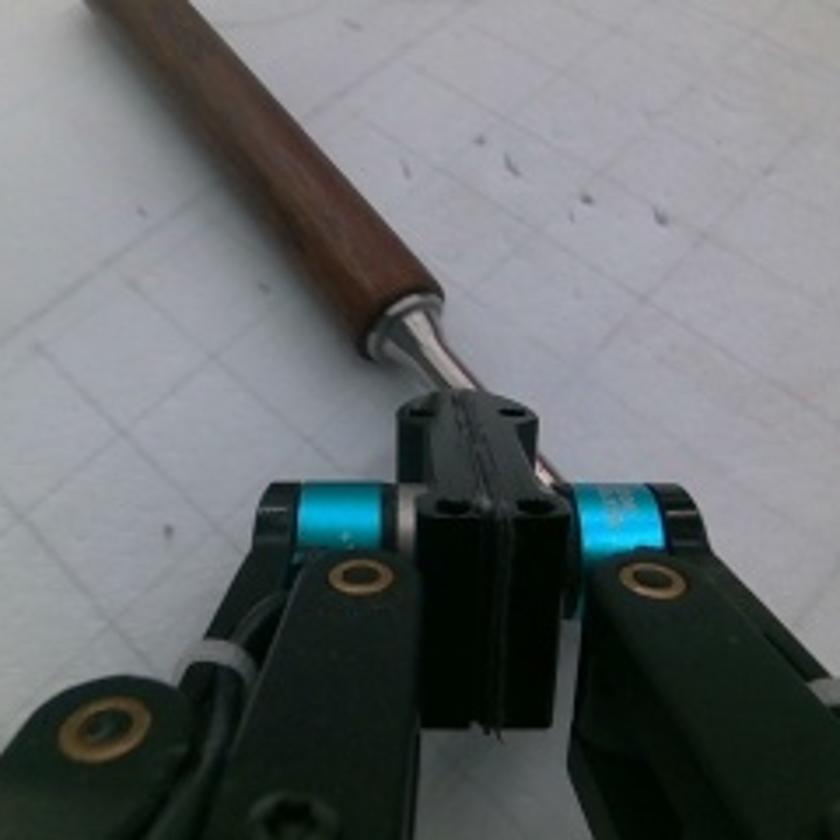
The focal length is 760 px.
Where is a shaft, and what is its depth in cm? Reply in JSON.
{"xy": [435, 348], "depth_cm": 10.8}
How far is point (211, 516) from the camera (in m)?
0.115
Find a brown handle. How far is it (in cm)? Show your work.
Pixel: (260, 159)
Opposite edges: (235, 171), (296, 125)
Apparent size = √((296 - 235)² + (171 - 125)²) = 76 px
Real size ≈ 1.4 cm
Depth = focal length · real size / apparent size = 760 · 1.4 / 76 = 14.0 cm
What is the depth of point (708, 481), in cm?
11.6
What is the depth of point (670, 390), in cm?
12.4
